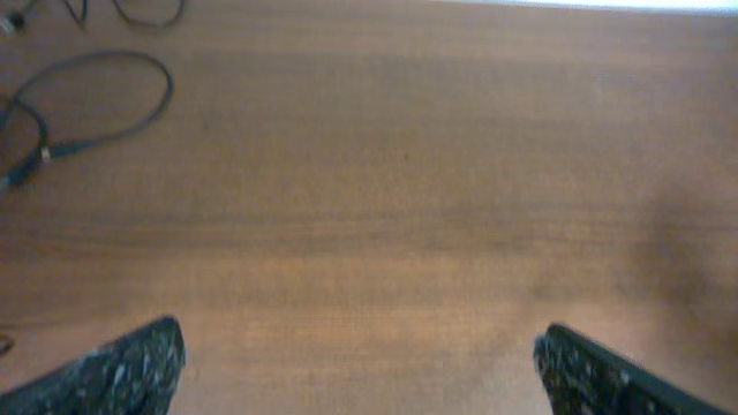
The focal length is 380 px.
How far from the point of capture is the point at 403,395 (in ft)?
0.946

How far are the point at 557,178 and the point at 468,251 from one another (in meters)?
0.145

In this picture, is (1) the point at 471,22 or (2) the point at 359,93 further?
(1) the point at 471,22

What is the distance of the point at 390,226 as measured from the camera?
36.0cm

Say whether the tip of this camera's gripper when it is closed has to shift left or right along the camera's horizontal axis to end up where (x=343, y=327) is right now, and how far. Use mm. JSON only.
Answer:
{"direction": "left", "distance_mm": 21}

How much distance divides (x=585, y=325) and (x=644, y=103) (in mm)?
332

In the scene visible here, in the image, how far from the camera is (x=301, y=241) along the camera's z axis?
345 millimetres

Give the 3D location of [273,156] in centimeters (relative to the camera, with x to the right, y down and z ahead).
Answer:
(-10.0, -5.3, 39.0)

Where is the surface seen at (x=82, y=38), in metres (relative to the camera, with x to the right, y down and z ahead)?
(-0.353, -0.207, 0.454)

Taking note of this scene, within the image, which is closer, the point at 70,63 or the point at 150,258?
the point at 150,258

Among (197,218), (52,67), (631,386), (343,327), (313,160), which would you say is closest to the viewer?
(631,386)

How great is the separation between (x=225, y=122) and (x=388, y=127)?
7.03 inches

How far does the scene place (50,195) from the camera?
0.346 m

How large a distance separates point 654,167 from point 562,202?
13.9 centimetres

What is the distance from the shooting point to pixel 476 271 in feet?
1.133

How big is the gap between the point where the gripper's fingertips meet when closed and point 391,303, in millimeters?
234

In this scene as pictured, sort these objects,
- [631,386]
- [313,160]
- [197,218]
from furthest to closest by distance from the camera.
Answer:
1. [313,160]
2. [197,218]
3. [631,386]

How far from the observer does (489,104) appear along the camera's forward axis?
0.457 m

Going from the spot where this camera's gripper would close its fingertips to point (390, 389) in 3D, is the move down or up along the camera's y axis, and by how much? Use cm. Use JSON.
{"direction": "down", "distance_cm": 10.8}

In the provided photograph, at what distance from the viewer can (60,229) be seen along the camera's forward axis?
0.329 meters

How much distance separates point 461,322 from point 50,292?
1.121 ft

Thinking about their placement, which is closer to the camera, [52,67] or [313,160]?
[313,160]

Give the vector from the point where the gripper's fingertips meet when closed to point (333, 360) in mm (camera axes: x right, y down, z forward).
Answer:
(-28, 88, 201)

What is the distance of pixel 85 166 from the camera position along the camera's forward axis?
36.4 cm

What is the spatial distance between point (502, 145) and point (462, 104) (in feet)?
0.236

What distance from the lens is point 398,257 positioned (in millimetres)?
345

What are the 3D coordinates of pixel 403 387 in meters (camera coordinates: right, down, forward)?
(0.026, 0.141, 0.291)
